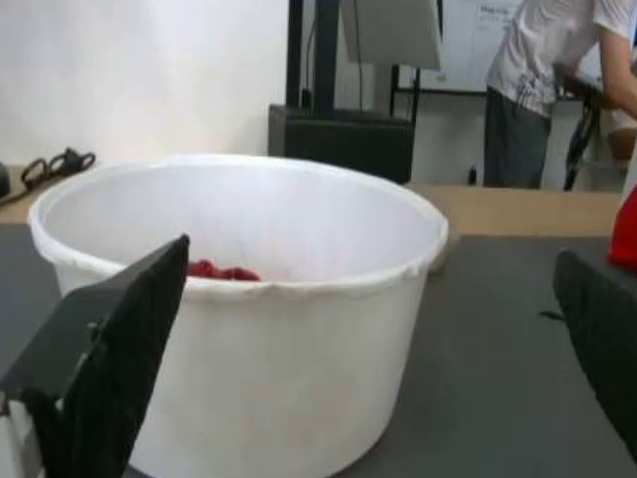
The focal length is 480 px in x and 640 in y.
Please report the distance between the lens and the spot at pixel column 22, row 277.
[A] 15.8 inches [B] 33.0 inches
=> A
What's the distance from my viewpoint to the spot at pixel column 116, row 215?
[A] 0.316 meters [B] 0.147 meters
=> A
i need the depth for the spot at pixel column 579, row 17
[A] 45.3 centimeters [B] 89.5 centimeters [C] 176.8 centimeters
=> C
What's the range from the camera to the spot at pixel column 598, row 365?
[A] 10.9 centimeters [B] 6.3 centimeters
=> A
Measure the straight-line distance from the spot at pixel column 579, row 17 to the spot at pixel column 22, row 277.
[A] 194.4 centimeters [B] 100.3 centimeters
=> A
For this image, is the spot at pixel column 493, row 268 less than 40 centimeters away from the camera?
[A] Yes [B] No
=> B
